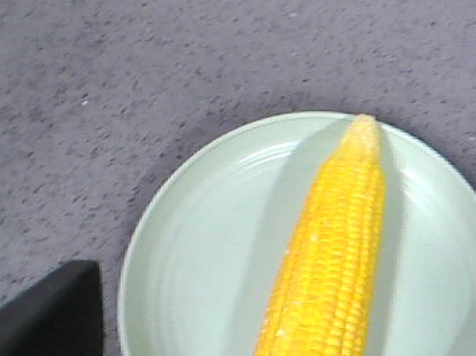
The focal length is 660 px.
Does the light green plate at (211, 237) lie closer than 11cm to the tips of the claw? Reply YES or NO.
NO
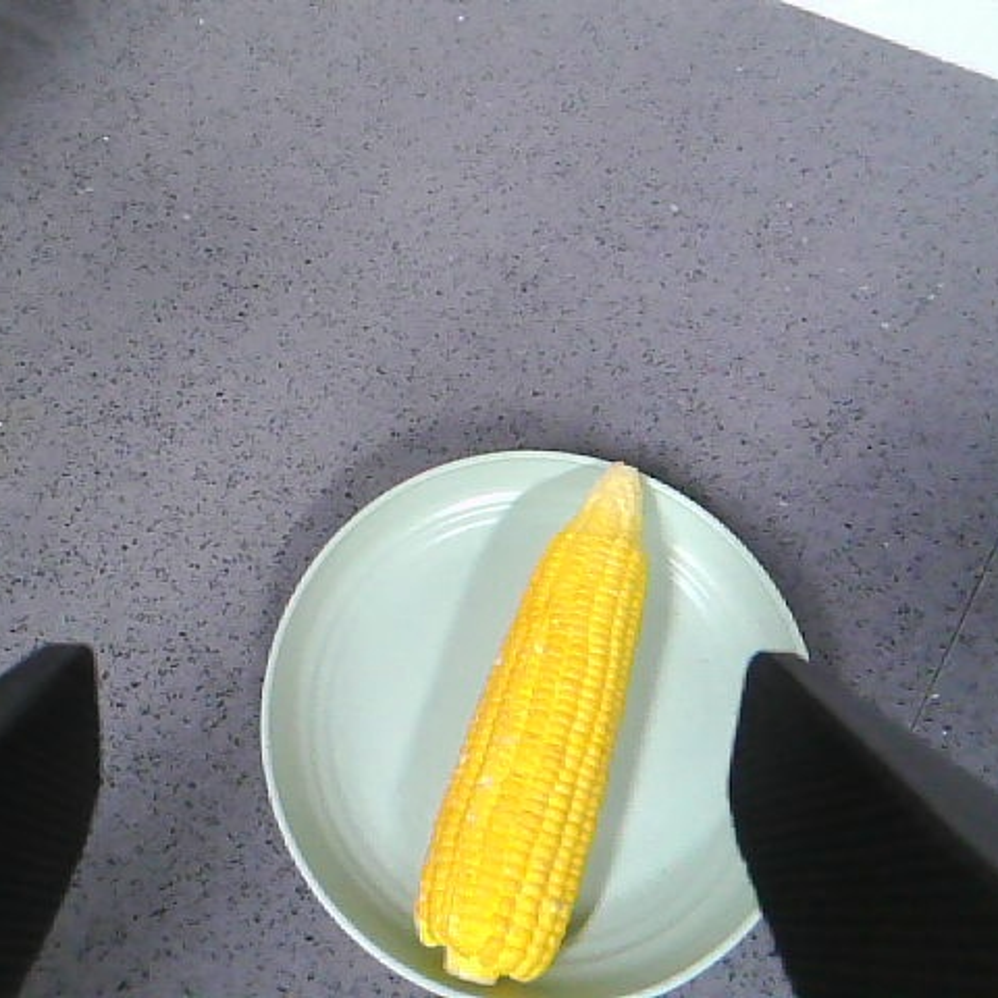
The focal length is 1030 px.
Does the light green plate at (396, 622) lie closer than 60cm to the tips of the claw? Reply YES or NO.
YES
